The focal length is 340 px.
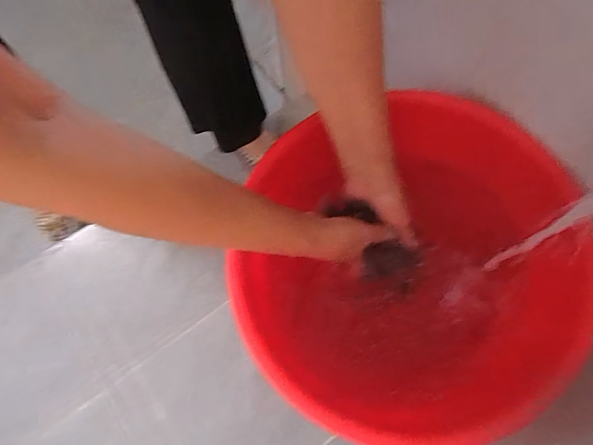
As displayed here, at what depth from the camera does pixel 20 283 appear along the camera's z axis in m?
0.734

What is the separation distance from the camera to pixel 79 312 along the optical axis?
67.7 centimetres

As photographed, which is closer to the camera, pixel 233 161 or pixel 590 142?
pixel 590 142

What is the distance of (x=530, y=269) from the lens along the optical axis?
0.342 metres

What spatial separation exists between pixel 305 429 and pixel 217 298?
288mm

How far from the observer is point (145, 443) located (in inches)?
23.38

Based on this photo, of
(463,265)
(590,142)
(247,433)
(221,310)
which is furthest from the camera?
(221,310)

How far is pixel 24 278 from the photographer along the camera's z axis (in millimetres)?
735

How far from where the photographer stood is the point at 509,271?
0.360 metres

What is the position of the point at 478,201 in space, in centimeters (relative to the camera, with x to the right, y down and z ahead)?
(23.8, -2.7, 43.1)

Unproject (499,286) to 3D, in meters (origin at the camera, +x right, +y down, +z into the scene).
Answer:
(0.232, 0.073, 0.370)

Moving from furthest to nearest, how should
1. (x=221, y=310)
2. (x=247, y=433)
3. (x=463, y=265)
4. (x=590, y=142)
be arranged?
(x=221, y=310) → (x=247, y=433) → (x=463, y=265) → (x=590, y=142)

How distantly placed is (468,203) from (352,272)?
18.5cm

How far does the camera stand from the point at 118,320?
66.3 centimetres

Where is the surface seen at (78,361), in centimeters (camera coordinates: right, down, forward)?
(-39.4, 25.4, 64.4)

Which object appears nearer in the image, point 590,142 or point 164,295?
point 590,142

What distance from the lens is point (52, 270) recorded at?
2.358 feet

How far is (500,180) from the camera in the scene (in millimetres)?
402

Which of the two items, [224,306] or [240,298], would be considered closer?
[240,298]

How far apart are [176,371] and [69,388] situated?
0.185 m

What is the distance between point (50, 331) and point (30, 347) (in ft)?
0.151

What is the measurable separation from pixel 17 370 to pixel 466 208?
832 millimetres

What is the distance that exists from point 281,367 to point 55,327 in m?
0.584
